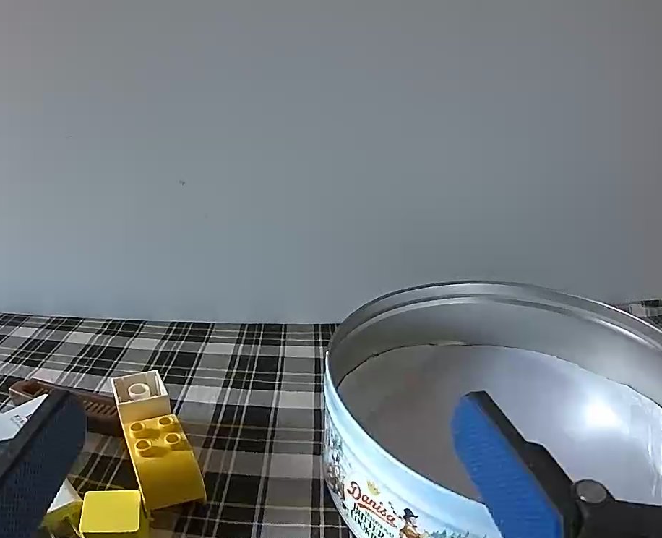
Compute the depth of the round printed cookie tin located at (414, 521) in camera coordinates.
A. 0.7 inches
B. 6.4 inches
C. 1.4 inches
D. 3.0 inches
B

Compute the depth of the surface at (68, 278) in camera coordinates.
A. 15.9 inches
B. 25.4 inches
A

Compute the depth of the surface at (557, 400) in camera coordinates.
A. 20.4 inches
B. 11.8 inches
B

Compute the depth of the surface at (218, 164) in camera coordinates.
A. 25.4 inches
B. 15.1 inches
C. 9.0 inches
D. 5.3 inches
B

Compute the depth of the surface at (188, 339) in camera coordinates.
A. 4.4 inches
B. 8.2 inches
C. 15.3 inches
C

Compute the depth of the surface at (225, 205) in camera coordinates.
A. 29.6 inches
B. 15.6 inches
B

